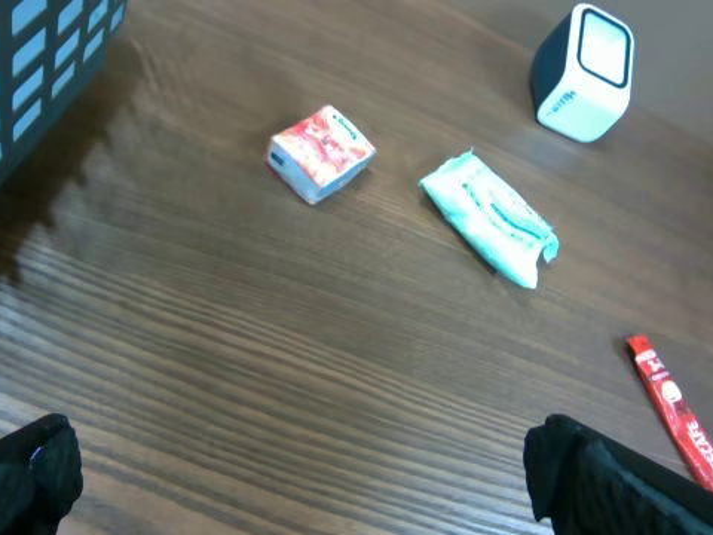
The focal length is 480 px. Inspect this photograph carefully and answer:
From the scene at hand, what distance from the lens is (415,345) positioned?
343 millimetres

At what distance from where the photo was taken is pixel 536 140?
0.553 meters

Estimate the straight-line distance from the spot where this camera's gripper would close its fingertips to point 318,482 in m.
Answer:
0.193

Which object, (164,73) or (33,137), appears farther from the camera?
(164,73)

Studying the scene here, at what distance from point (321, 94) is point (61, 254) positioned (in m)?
0.263

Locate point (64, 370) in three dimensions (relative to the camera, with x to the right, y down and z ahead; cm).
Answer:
(-15.1, 5.4, 23.5)

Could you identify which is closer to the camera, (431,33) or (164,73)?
(164,73)

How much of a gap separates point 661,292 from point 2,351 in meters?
0.563

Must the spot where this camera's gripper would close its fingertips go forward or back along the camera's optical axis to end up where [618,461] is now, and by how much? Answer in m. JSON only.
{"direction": "back", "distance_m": 0.018}

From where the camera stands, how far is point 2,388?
0.218m

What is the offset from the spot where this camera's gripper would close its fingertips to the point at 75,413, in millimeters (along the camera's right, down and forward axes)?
(-131, 40, 134)

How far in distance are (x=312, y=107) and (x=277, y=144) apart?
3.59 inches

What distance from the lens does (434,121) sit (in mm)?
486

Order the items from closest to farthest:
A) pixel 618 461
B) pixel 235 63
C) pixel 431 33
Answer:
1. pixel 618 461
2. pixel 235 63
3. pixel 431 33

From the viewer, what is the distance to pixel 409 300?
35.9cm

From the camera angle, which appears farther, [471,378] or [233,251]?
[471,378]

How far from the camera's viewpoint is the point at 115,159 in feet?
1.004

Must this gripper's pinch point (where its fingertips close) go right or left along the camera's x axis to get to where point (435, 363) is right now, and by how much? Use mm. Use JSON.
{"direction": "right", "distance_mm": 65}

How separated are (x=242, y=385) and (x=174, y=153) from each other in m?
0.171

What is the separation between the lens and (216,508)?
238 mm

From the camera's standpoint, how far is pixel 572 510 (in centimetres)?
8.8

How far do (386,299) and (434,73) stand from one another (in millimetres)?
300

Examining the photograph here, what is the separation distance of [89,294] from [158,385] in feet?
0.213

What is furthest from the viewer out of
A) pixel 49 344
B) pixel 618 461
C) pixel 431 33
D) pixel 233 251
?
pixel 431 33

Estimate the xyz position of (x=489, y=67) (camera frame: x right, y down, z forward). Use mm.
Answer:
(156, -237, 587)

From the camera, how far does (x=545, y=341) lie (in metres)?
0.402

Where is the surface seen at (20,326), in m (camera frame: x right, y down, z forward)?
(-0.176, 0.031, 0.235)
